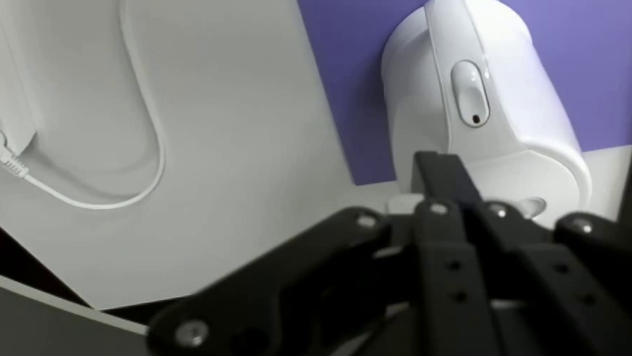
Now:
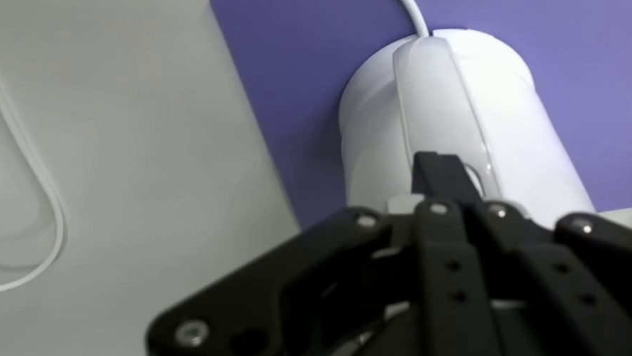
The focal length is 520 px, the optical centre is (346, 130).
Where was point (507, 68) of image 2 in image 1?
[510, 26]
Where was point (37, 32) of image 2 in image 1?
[163, 1]
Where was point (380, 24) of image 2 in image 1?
out of view
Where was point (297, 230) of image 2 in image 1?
[345, 165]
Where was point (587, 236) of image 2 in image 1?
on the gripper
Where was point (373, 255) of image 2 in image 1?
on the gripper
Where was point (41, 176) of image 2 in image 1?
[152, 116]
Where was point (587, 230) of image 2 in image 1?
on the gripper
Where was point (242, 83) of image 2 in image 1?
[309, 40]
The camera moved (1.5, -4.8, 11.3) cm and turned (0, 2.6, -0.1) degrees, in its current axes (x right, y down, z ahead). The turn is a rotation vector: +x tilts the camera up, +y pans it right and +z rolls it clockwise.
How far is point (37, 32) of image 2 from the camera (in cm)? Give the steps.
Match in image 1: (163, 1)
Lens distortion: small
Without the rotation = (163, 1) rotated by (0, -2.6, 0.1) degrees = (136, -2)
Disparity in x = 136 - 37 = 99 px
Pixels from centre = 136 - 346 = -210 px
Depth = (focal length · move right - pixels from centre · move ahead) / disparity = (520 · 1.5 - (-210) · 11.3) / 99 = (780 - (-2373)) / 99 = 3153 / 99 = 31.8 cm
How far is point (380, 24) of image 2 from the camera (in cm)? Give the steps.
Match in image 1: out of view, so can't triangulate
Depth ≈ 31.7 cm
